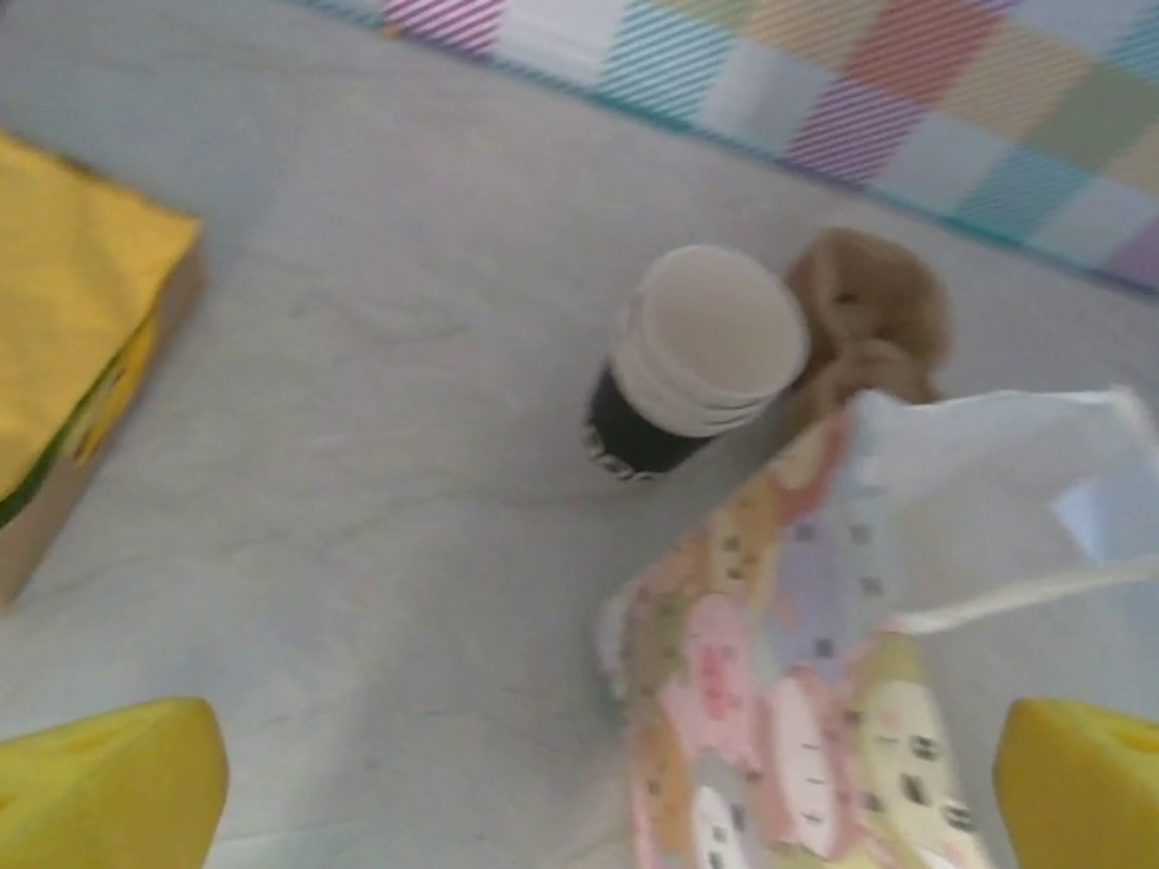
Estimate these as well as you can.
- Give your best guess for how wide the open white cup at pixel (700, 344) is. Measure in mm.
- about 84 mm
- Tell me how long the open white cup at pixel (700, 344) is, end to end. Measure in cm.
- about 14.1 cm
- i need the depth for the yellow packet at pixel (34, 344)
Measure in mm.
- about 379 mm
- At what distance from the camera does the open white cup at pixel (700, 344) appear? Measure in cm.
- about 39.6 cm
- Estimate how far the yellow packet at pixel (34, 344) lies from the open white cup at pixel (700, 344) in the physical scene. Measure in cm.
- about 30.8 cm
